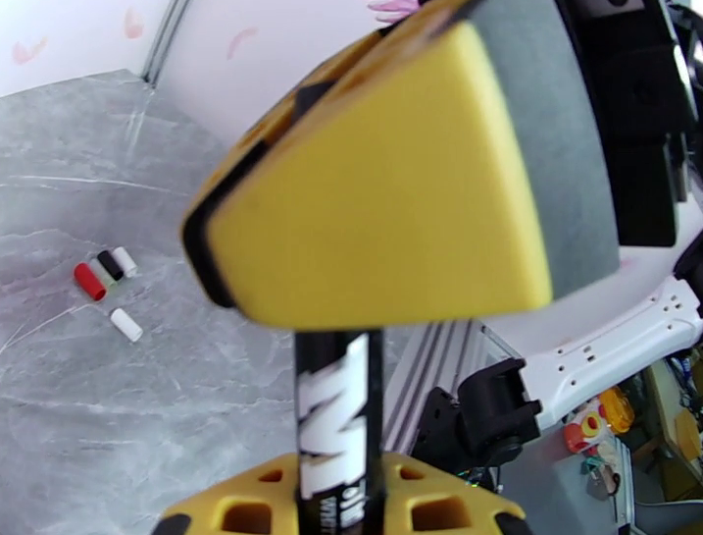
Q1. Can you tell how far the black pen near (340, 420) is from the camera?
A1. 0.059 meters

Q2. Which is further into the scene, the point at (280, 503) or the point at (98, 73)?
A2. the point at (98, 73)

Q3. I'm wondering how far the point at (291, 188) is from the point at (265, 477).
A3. 0.064 meters

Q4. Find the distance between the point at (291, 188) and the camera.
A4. 0.041 meters

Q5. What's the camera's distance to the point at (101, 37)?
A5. 0.519 meters

